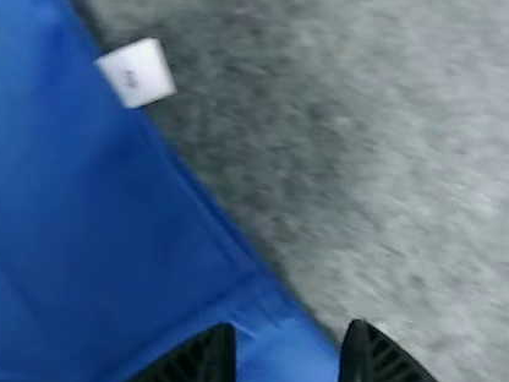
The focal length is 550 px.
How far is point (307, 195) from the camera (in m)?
0.17
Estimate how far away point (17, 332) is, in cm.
15.0
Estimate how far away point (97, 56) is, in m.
0.16
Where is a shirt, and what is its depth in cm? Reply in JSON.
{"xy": [64, 255], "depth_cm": 15.4}
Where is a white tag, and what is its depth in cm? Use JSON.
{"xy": [135, 72], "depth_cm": 16.0}
